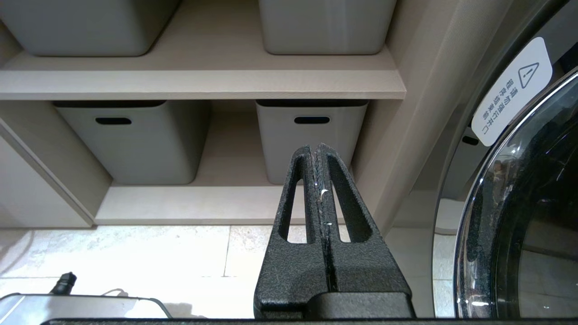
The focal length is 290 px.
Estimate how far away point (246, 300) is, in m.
0.672
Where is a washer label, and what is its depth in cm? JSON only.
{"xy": [524, 78], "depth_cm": 24.0}
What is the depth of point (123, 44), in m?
0.520
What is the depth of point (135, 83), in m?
0.493
